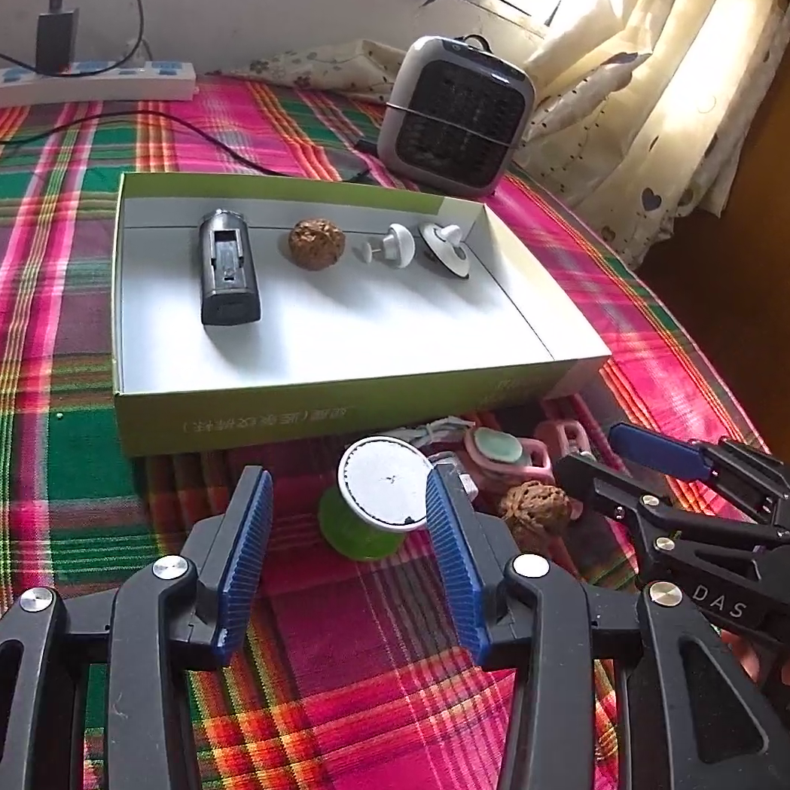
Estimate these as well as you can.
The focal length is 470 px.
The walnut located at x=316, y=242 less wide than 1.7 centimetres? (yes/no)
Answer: no
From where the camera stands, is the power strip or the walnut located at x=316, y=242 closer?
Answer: the walnut
